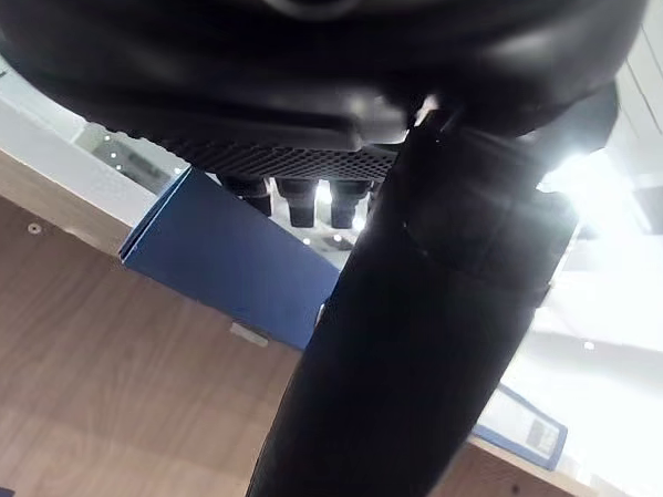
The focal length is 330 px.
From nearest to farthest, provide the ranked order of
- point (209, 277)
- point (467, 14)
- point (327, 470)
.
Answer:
point (467, 14) < point (327, 470) < point (209, 277)

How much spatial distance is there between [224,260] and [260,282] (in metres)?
0.016

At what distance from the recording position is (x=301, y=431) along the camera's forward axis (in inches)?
2.31

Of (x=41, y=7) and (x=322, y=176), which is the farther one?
(x=322, y=176)

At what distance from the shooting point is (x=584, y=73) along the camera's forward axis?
0.044 meters

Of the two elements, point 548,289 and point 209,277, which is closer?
point 548,289

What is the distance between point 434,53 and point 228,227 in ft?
0.320

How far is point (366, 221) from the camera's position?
0.207 ft

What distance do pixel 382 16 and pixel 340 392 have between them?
0.054 metres

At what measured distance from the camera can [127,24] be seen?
0.137 ft

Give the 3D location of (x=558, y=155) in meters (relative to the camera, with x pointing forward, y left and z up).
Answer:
(0.049, -0.034, 0.014)

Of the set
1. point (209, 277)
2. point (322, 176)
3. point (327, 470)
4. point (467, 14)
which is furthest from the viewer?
point (209, 277)

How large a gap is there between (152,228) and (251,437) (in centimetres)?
51.8

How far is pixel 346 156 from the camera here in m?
0.082

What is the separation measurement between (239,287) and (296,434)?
0.243ft

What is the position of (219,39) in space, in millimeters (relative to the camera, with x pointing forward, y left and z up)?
(42, 13, 25)

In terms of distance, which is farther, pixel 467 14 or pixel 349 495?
pixel 349 495

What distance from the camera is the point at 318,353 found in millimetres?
59

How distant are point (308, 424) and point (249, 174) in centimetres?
6.9

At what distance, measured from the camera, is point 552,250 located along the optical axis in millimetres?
49

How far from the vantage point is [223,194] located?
0.125 m

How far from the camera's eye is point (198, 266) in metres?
0.118

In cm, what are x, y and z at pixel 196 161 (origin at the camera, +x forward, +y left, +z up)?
(8.6, 3.3, 2.1)
